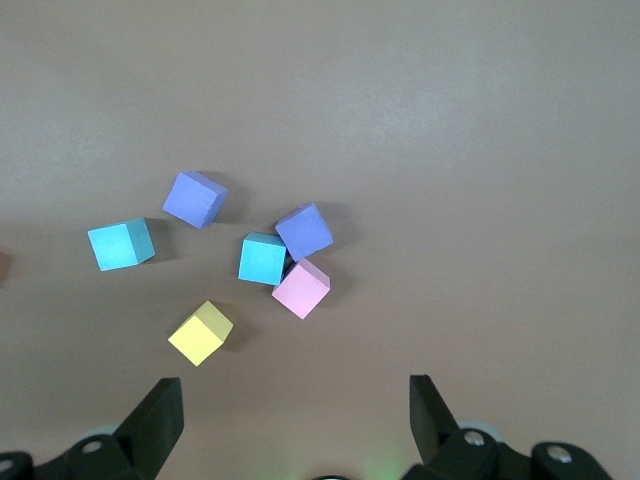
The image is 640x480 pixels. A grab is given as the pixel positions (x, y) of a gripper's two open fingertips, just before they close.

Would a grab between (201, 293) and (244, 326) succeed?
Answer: No

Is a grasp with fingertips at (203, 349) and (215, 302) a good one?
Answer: No

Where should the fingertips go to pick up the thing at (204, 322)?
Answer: [[181, 314], [220, 352]]

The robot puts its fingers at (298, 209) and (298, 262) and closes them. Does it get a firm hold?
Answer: No

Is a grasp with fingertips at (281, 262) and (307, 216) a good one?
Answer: No

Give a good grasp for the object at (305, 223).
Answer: [[271, 224], [316, 254]]

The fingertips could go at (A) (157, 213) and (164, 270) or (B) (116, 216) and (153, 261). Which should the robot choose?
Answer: B

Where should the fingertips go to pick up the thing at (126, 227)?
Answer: [[116, 215], [132, 269]]

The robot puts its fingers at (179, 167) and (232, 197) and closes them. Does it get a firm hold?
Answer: Yes

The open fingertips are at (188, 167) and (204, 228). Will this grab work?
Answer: Yes

